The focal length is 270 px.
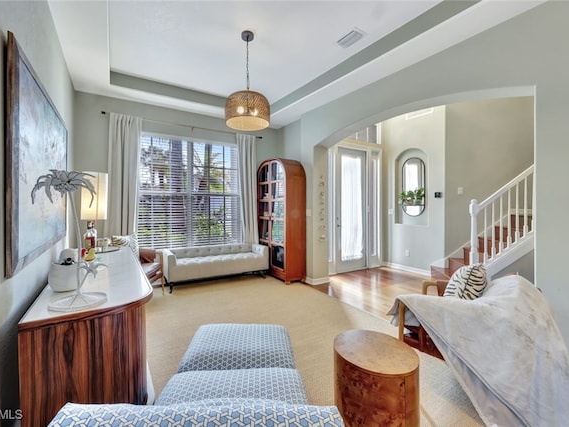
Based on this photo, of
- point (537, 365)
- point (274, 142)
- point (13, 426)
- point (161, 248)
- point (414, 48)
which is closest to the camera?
point (13, 426)

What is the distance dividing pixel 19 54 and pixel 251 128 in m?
2.07

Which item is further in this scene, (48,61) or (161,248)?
(161,248)

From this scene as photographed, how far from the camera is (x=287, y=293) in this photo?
399 cm

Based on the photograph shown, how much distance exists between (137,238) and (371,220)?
178 inches

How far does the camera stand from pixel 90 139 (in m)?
3.78

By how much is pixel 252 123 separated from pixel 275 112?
1737mm

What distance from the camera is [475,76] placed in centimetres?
247

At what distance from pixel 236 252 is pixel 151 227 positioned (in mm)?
1514

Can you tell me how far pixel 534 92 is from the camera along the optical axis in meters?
2.19

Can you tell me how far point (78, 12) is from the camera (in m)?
2.09

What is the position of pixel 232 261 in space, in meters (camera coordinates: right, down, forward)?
(-0.88, 0.80, 4.45)

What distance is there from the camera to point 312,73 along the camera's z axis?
3.57m

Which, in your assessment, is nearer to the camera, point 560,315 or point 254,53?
point 560,315

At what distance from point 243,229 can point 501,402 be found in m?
4.13

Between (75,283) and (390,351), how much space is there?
1825 millimetres

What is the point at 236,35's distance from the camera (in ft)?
9.00

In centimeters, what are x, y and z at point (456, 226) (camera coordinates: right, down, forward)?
(307, 23, 494)

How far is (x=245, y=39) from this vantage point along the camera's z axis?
2784 mm

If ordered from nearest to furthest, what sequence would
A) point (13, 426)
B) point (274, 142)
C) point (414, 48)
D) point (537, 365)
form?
point (13, 426) → point (537, 365) → point (414, 48) → point (274, 142)

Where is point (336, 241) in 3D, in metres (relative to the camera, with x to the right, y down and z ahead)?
(0.99, 0.54, 5.23)

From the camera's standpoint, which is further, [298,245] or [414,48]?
[298,245]

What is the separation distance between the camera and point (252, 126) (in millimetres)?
3050
